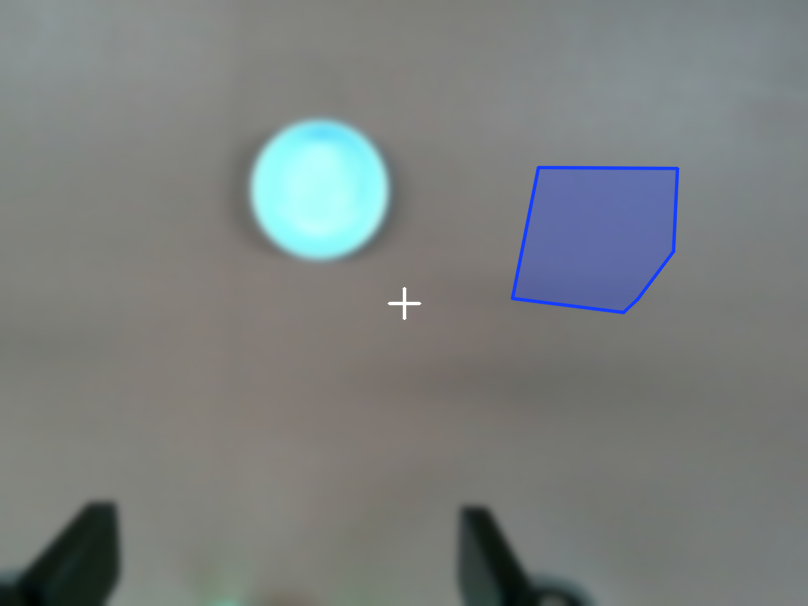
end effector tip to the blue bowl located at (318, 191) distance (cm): 42.5
